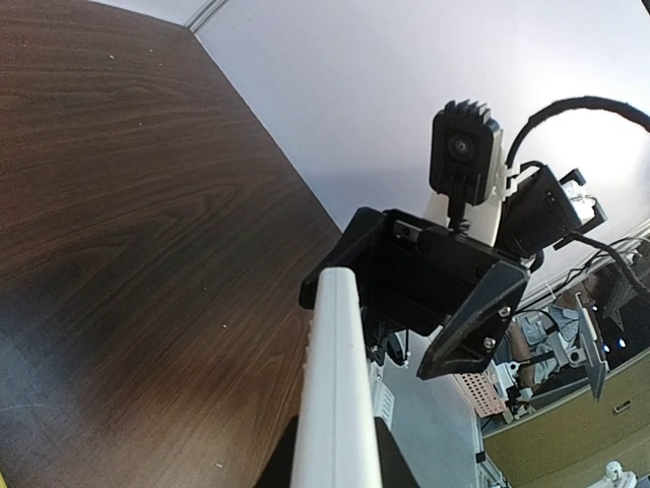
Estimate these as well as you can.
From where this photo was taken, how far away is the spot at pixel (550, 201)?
Maybe 21.3 cm.
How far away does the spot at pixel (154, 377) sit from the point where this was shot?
That's 22.5 cm.
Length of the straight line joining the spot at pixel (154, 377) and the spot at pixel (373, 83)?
Close to 65.7 cm.
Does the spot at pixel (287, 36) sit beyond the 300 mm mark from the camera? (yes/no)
Yes.
